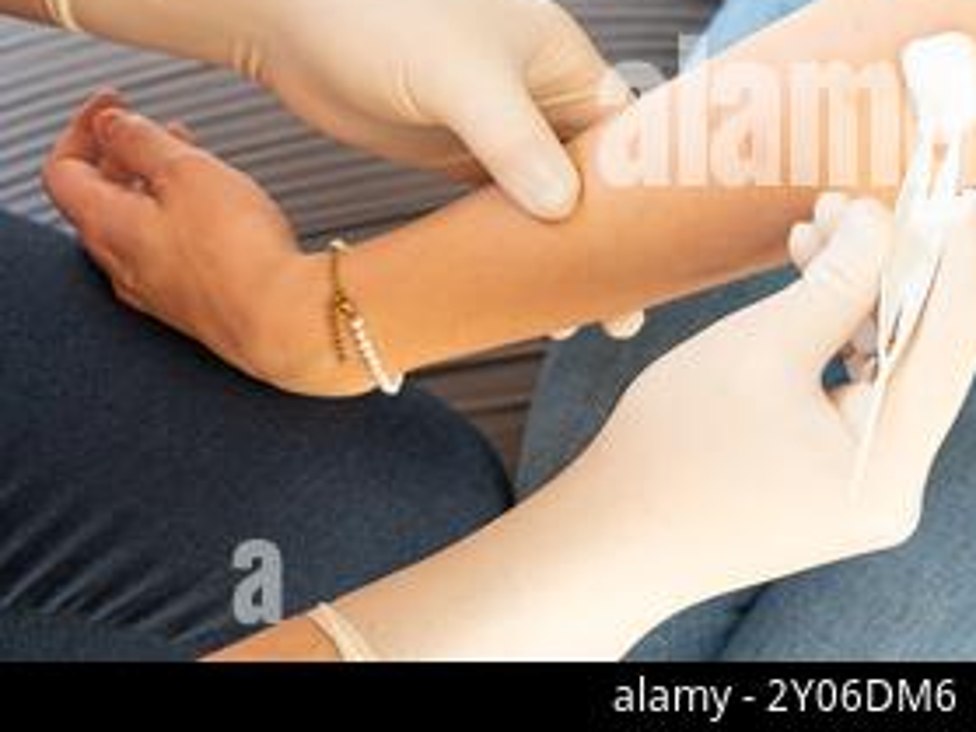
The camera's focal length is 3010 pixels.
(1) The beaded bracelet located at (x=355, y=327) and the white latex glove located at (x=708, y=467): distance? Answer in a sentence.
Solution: distance from the beaded bracelet located at (x=355, y=327) to the white latex glove located at (x=708, y=467) is roughly 14.3 cm
